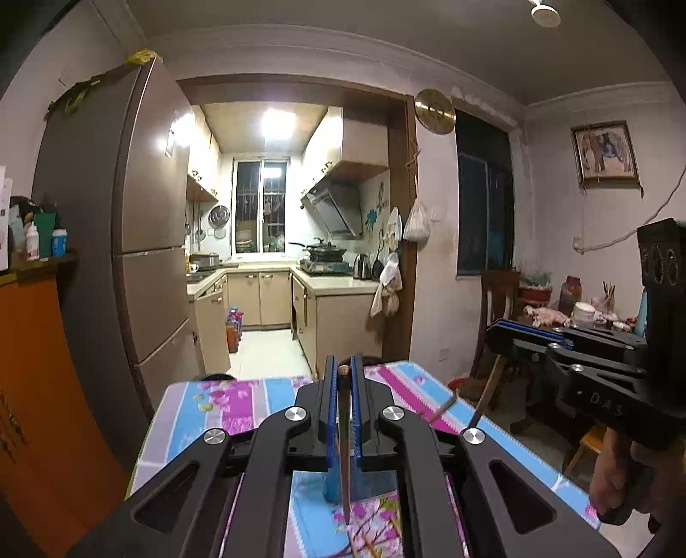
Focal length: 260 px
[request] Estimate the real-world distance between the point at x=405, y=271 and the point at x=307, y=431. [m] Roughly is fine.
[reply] Approx. 1.63 m.
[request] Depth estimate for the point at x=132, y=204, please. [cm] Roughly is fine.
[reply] Approx. 59 cm.
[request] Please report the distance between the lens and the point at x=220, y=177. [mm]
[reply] Approx. 3002 mm.
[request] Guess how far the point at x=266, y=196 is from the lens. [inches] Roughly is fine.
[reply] Approx. 134 in.
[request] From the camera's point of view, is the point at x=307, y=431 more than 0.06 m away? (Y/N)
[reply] Y.
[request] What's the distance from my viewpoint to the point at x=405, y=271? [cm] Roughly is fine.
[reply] Approx. 164 cm.
